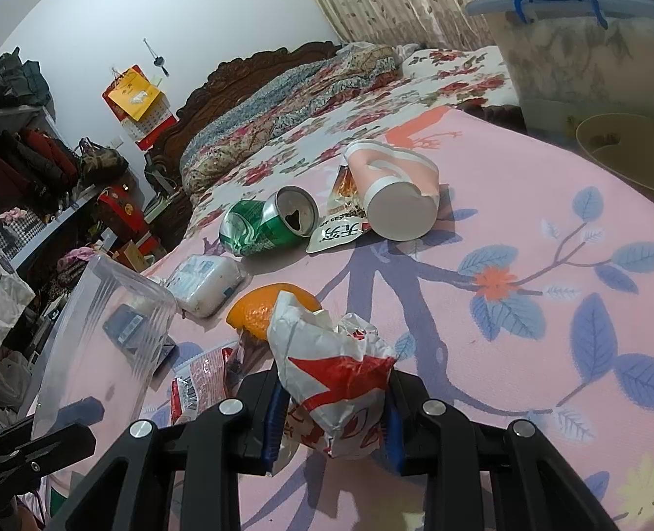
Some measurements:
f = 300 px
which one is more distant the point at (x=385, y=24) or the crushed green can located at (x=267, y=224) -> the point at (x=385, y=24)
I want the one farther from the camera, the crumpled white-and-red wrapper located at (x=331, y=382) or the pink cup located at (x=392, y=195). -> the pink cup
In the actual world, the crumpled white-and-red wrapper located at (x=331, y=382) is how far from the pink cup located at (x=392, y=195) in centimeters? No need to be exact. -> ~16 centimeters
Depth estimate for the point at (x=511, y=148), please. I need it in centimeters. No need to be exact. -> ~26 centimeters
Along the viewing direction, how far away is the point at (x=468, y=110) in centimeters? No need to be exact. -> ~51 centimeters
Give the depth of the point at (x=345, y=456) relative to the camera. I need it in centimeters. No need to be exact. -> ~9 centimeters
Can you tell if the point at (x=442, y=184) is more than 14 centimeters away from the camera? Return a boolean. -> true
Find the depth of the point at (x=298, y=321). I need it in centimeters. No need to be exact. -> ~9 centimeters
